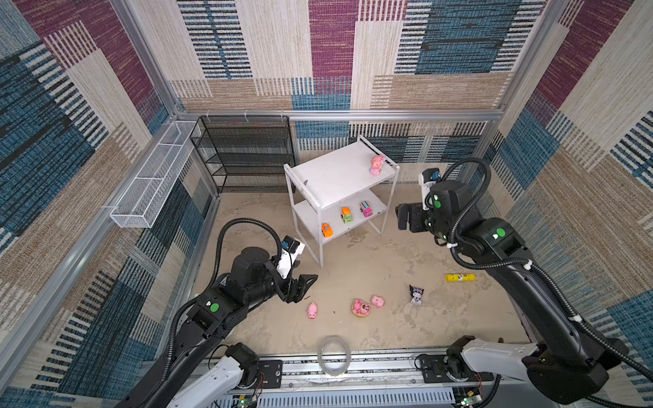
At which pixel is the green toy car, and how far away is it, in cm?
(346, 215), 88.2 cm
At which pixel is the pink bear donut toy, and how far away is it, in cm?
(360, 309), 83.7 cm
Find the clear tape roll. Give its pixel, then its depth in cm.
(344, 343), 77.5 cm
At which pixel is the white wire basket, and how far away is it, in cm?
(139, 204), 72.0 cm
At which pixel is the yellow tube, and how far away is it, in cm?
(449, 277), 91.4 cm
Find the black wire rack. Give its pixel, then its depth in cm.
(241, 153), 112.0 cm
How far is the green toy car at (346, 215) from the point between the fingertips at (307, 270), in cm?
26.6
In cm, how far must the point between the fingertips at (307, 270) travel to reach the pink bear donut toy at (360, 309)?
27.0
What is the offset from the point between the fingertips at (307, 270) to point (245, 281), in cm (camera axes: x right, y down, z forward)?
-10.1, -2.3, -19.6
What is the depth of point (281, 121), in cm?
95.3
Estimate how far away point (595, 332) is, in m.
0.389
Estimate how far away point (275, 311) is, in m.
0.866
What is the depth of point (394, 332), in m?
0.831
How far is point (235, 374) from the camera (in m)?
0.613
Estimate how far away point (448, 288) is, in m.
0.918
